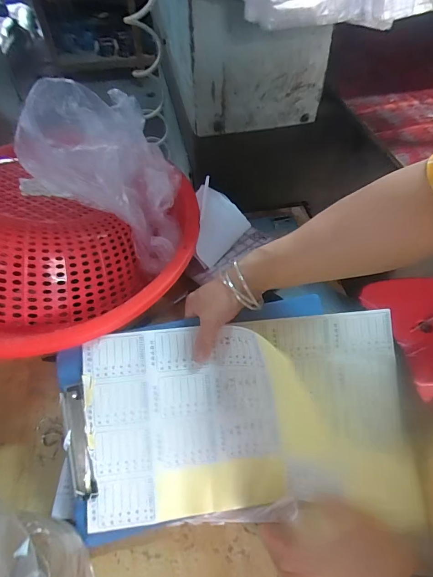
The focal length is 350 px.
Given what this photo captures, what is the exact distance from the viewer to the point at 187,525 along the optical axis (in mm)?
390

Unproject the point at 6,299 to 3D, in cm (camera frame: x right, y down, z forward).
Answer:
(-23.1, 1.2, 38.4)

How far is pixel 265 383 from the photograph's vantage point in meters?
0.396

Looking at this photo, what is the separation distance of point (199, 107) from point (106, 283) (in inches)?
11.02

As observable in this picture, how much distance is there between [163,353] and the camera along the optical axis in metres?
0.395

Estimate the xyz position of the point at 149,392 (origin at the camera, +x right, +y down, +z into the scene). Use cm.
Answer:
(-7.4, 11.5, 38.6)

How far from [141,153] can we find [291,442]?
43.4 centimetres

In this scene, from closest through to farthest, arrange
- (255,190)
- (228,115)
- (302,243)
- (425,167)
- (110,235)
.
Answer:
(425,167) → (302,243) → (110,235) → (228,115) → (255,190)

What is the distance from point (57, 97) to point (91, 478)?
46.2cm

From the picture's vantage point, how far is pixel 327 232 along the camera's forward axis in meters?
0.322

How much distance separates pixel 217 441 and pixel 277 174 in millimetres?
473

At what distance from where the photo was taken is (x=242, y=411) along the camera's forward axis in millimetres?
394

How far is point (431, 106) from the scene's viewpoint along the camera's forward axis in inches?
20.18

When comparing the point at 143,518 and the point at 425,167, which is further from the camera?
the point at 143,518

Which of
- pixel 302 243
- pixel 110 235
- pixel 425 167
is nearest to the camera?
pixel 425 167

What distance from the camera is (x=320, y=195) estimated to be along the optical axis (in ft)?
2.326

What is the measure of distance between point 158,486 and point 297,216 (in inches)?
20.42

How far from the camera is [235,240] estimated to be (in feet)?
1.926

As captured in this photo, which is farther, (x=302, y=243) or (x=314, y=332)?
(x=314, y=332)

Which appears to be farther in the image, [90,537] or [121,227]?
[121,227]

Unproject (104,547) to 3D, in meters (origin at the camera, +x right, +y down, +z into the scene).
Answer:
(-0.120, 0.276, 0.374)

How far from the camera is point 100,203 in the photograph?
1.402 ft

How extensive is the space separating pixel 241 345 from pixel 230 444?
10.9cm
